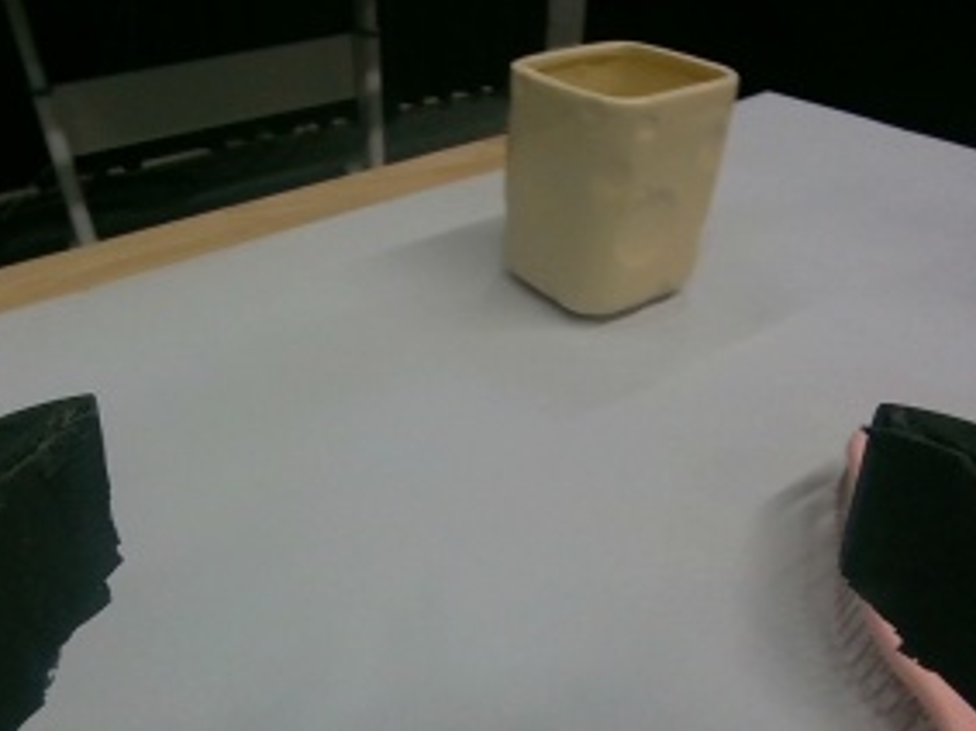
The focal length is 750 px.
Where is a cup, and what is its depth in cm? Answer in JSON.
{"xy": [619, 149], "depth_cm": 31.8}
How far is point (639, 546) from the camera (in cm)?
26.4
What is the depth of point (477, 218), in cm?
47.2
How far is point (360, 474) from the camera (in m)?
0.295
